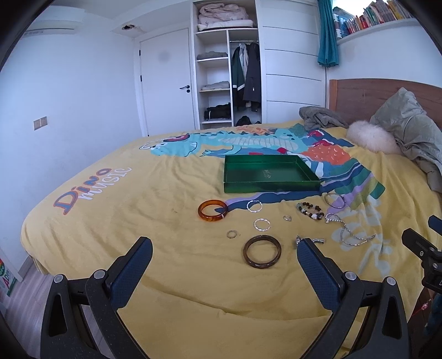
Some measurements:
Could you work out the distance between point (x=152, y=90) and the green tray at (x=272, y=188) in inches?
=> 100.5
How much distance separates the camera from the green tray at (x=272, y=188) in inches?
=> 18.8
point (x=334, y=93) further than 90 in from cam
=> no
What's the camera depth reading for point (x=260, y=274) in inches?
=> 10.7
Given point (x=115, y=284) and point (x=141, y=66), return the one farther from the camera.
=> point (x=141, y=66)
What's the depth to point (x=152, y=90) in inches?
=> 83.9
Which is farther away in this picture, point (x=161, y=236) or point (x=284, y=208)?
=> point (x=284, y=208)
